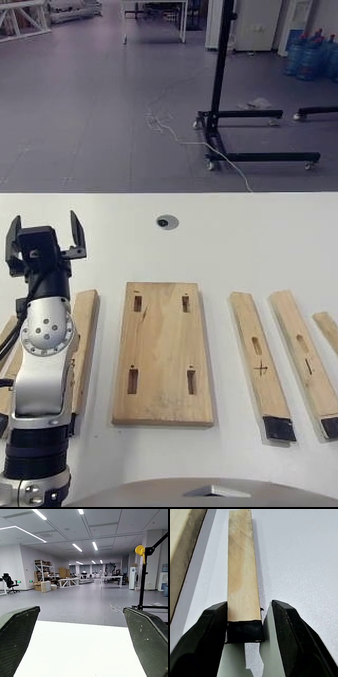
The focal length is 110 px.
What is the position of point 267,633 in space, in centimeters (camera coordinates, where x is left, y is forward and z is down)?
(-1.2, 9.7, 3.7)

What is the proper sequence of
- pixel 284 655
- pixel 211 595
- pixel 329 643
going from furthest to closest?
pixel 211 595 > pixel 329 643 > pixel 284 655

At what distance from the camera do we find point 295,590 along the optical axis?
4.46 inches

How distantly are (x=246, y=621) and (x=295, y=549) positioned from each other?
103 mm

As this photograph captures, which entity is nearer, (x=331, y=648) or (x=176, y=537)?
(x=331, y=648)

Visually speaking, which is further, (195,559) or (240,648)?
(195,559)

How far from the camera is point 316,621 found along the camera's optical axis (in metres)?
0.099

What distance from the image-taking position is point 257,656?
90 mm

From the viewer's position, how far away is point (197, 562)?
13.7 centimetres

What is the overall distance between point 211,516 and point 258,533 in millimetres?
87

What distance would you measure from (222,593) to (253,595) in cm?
4.1

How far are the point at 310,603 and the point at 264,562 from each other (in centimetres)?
6.7

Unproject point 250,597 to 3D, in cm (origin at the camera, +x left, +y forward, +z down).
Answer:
(0.3, 9.8, 0.4)

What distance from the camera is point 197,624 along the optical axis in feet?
0.199

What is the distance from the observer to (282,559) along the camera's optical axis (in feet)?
0.423

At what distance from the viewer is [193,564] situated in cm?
13.6

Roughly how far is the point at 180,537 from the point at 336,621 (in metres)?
0.188

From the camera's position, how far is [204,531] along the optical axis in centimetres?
15.7

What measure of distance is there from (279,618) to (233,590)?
49 mm

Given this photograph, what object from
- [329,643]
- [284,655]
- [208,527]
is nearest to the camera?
[284,655]

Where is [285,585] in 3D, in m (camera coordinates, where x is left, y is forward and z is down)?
(-0.034, 0.116, -0.008)

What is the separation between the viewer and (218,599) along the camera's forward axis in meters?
0.117

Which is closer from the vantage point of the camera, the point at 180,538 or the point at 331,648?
the point at 331,648
